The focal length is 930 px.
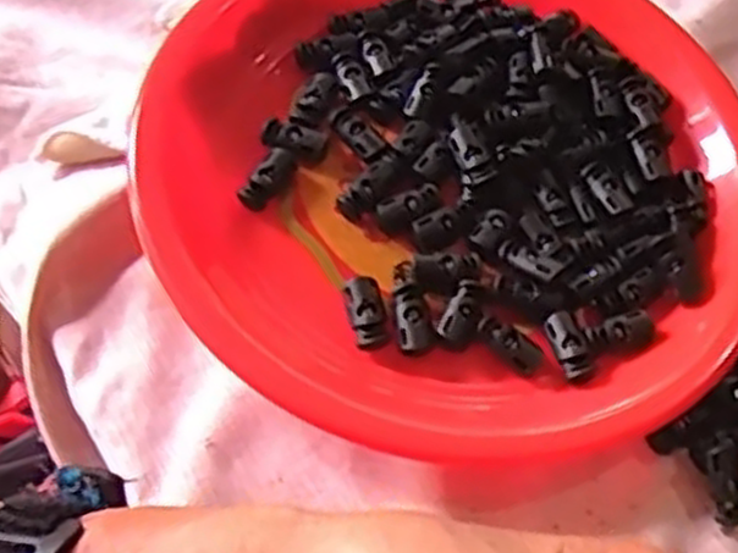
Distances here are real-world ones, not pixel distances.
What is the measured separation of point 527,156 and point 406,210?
0.059m

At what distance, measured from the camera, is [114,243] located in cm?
37.7

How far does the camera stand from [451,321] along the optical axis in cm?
35.7

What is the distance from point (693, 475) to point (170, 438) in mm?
191

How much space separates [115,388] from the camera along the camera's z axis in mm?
352

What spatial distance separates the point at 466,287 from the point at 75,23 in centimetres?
23.2

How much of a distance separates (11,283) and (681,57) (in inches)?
12.03

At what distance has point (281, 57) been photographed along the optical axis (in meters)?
0.414

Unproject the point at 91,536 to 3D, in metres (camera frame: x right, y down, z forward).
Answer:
(-0.071, 0.066, 0.253)

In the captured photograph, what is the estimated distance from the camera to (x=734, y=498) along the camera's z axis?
1.078 feet

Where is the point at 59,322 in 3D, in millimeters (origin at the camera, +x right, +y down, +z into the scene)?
(-116, 17, 366)

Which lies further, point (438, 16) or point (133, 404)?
point (438, 16)

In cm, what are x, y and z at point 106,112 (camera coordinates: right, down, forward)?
(-11.2, -7.1, 40.7)

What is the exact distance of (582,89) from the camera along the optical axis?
0.399 m

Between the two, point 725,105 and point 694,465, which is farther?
point 725,105

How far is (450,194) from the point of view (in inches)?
14.96

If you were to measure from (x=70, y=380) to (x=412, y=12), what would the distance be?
214mm

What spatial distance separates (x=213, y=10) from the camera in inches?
15.84

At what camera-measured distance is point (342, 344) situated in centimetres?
35.3

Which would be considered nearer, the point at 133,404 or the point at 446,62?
the point at 133,404

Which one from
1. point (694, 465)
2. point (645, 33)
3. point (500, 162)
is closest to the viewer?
point (694, 465)

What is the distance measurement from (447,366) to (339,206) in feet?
0.260

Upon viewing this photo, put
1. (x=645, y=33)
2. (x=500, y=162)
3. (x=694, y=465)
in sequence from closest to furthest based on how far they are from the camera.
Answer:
(x=694, y=465) → (x=500, y=162) → (x=645, y=33)
